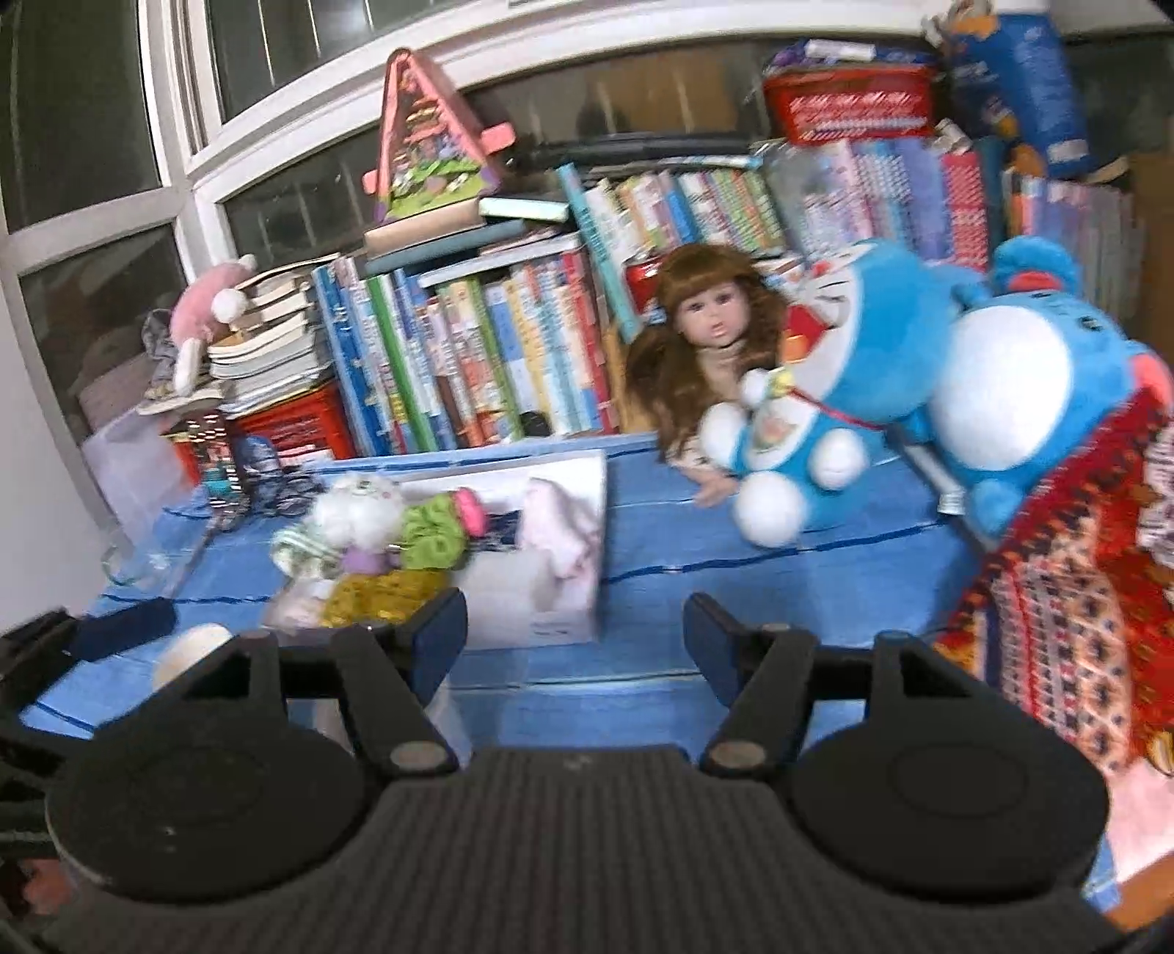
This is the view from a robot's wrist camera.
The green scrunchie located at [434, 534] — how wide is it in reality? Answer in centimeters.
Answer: Roughly 5.2 centimeters.
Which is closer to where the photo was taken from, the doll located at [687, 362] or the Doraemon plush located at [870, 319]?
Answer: I'd say the Doraemon plush.
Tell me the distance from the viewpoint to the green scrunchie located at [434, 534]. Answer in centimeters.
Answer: It's about 44.3 centimeters away.
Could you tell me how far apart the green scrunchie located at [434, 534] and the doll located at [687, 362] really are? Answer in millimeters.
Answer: Roughly 287 millimeters.
